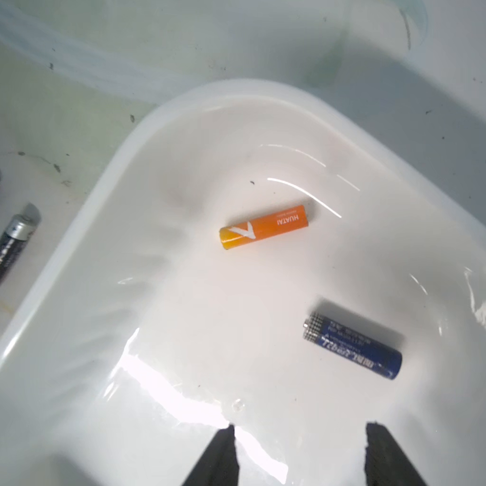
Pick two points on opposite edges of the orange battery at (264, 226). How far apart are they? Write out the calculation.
True span ≈ 4.4 cm
Endpoints: (219, 239), (306, 215)
Apparent span = √((306 - 219)² + (239 - 215)²) = 90 px
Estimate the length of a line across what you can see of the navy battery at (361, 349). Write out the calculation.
True span ≈ 5.2 cm
Endpoints: (304, 322), (400, 368)
Apparent span = √((400 - 304)² + (368 - 322)²) = 106 px
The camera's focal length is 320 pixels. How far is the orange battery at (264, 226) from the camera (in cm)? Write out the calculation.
Depth = focal length · true span / apparent span = 320 · 4.4 / 90 = 15.6 cm
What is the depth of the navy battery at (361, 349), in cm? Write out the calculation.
Depth = focal length · true span / apparent span = 320 · 5.2 / 106 = 15.7 cm
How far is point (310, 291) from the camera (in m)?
0.162
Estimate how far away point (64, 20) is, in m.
0.170
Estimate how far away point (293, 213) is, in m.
0.155
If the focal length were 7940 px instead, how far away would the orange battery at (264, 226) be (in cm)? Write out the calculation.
Depth = focal length · true span / apparent span = 7940 · 4.4 / 90 = 388.2 cm
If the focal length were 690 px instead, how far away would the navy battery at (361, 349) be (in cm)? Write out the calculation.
Depth = focal length · true span / apparent span = 690 · 5.2 / 106 = 33.8 cm
